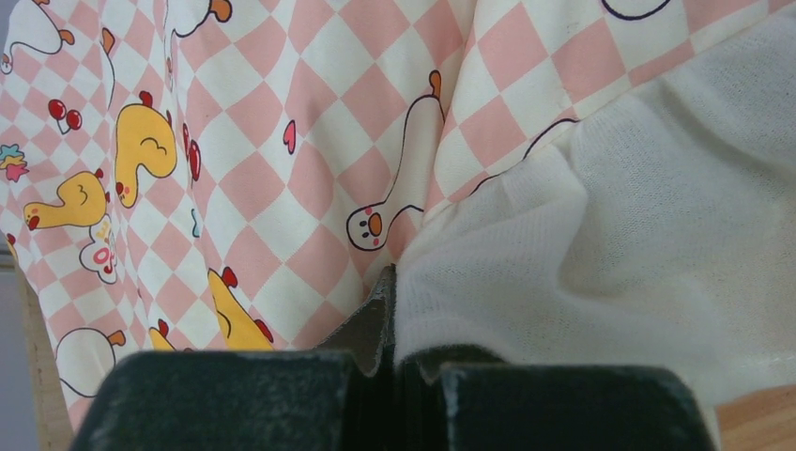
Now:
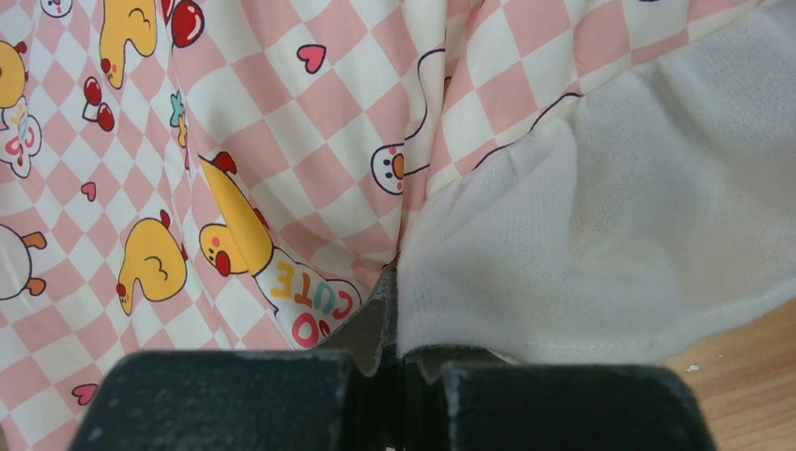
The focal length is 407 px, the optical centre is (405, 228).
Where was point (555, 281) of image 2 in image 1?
hidden
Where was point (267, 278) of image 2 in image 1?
hidden
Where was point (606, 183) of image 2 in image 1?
[498, 249]
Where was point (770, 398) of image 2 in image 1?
out of view
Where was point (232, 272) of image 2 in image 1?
hidden
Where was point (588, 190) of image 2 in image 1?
[480, 259]
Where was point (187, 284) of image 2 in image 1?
hidden
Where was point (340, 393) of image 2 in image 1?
on the gripper
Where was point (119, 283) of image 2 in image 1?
hidden
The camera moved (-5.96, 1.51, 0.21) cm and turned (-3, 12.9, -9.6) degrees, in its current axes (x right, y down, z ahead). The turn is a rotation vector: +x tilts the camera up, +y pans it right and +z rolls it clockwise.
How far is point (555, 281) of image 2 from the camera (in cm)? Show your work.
Same point in image 1: hidden, so can't triangulate
Depth: about 11.3 cm
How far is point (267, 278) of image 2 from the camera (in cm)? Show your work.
Same point in image 1: hidden, so can't triangulate
Depth: about 12.8 cm
